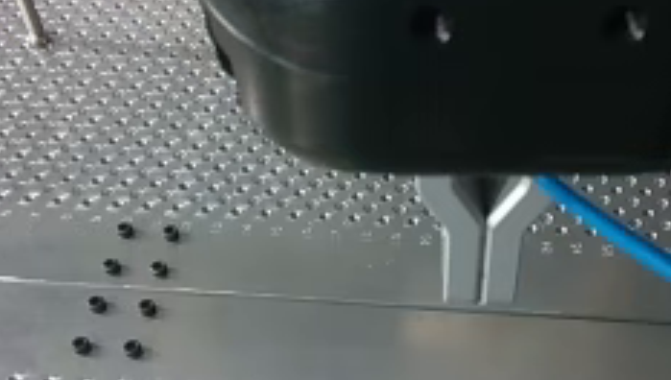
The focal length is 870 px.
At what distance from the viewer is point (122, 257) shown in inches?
22.65

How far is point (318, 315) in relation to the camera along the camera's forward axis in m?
0.537

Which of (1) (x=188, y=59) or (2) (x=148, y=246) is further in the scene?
(1) (x=188, y=59)

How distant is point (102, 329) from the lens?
53.7 centimetres

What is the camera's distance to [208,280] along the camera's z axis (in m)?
0.559

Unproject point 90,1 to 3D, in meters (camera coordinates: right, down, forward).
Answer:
(-0.204, -0.157, 0.770)

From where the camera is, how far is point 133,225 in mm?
593

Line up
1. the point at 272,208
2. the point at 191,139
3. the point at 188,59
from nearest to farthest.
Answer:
the point at 272,208, the point at 191,139, the point at 188,59

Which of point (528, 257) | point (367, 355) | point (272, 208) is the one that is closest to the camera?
point (367, 355)

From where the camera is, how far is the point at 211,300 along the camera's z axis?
1.797 ft

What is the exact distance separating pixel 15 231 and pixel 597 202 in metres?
0.388

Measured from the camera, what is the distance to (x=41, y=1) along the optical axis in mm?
772

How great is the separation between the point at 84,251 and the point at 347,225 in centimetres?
16.9

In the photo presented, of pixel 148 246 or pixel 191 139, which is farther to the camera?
pixel 191 139

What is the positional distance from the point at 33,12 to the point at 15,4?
0.213 ft

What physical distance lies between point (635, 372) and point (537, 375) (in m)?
0.058

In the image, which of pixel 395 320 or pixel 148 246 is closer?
pixel 395 320

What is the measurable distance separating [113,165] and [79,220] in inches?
2.06

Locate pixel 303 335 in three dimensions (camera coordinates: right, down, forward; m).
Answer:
(-0.019, 0.088, 0.526)

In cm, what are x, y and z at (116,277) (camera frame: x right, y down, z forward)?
(-13.7, 5.6, 56.4)

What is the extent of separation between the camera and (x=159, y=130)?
65.7 centimetres

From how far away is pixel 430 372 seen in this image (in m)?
0.503

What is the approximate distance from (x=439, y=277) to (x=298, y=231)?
10.0 centimetres
